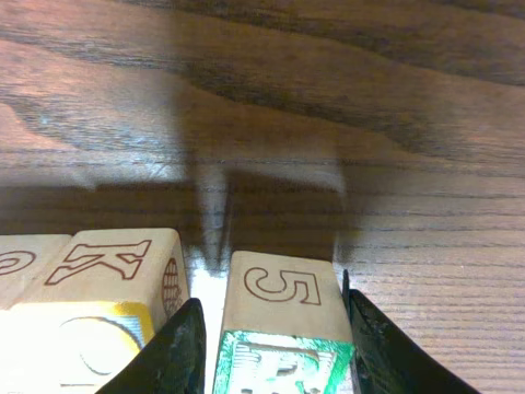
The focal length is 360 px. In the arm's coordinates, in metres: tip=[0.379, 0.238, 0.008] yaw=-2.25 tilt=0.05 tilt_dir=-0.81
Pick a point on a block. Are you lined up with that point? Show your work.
Block: at (287, 348)
Going straight down, the gripper lands at: (265, 325)
Gap right in the image ≈ 0.004 m
Gap up in the image ≈ 0.007 m (measured parallel to the ground, though from here the point appears below the landing spot)
Image right, in the arm's axes = (cos(yaw), sin(yaw)) = (cos(-2.25), sin(-2.25)) = (-0.628, -0.778)
Image up, in the arm's axes = (-sin(yaw), cos(yaw)) = (0.778, -0.628)
Move = gap right × image right + gap up × image up = 0.004 × (-0.628, -0.778) + 0.007 × (0.778, -0.628) = (0.003, -0.008) m
Target = tip + move = (0.379, 0.238) + (0.003, -0.008) = (0.382, 0.230) m
Length of the move = √(0.003² + (-0.008)²) = 0.009 m
Lined up (within 0.02 m)? 0.009 < 0.02, so yes
